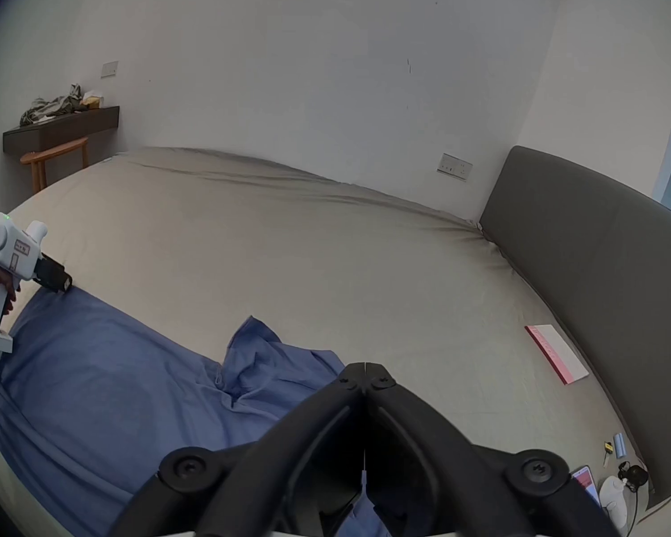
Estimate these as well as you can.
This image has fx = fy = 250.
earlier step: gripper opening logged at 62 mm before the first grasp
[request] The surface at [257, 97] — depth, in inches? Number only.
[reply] 39
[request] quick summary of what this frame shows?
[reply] A gripper reaches over a bed with a beige sheet and a crumpled blue cloth, with another gripper device at the left and a few small items by the headboard.
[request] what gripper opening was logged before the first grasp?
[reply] The gripper opening was logged at 62 mm.
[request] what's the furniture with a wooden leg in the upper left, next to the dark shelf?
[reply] a wooden chair or stool
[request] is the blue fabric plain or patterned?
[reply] plain, no pattern
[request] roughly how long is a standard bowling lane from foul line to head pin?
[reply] 60 feet, about 18.3 m
